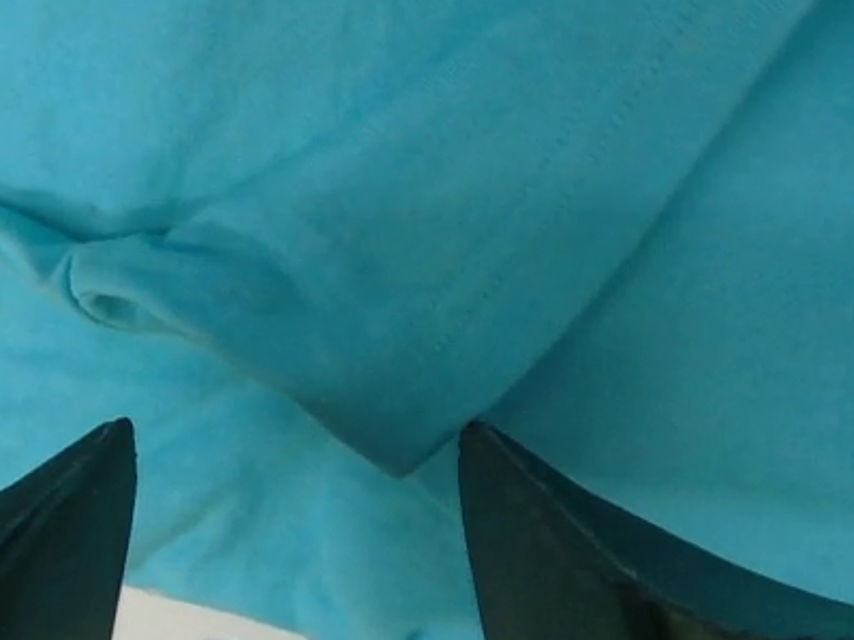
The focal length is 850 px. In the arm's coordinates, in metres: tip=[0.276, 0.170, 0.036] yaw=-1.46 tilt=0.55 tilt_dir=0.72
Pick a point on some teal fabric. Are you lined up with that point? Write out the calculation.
Teal fabric: at (302, 144)
Where the gripper would land: (318, 410)
Error right in the picture ≈ -0.008 m
Error up in the picture ≈ 0.047 m
Picture right, in the arm's axes = (cos(yaw), sin(yaw)) = (cos(-1.46), sin(-1.46)) = (0.111, -0.994)
Picture up, in the arm's axes = (-sin(yaw), cos(yaw)) = (0.994, 0.111)
Move = error right × picture right + error up × picture up = -0.008 × (0.111, -0.994) + 0.047 × (0.994, 0.111) = (0.046, 0.013) m
Goal = tip + move = (0.276, 0.170) + (0.046, 0.013) = (0.322, 0.183) m
Distance to move = √(0.046² + 0.013²) = 0.048 m
Lined up (within 0.02 m)? 0.048 ≥ 0.02, so no
